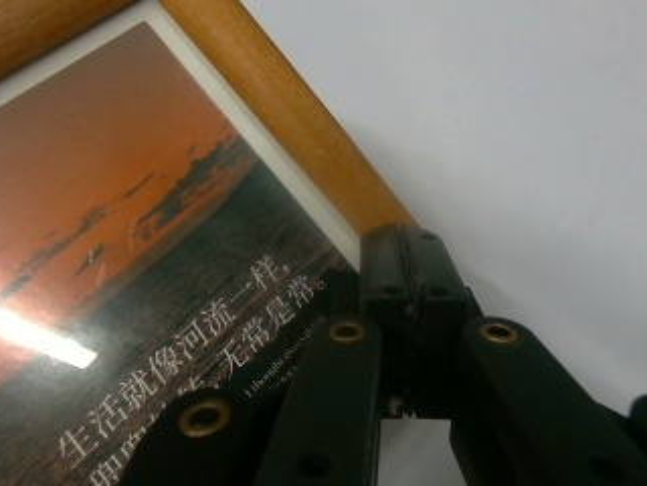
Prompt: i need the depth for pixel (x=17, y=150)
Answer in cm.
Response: 9.6 centimeters.

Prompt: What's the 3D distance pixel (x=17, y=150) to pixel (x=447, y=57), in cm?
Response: 15.9 centimeters.

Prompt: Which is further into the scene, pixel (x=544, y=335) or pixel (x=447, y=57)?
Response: Pixel (x=447, y=57).

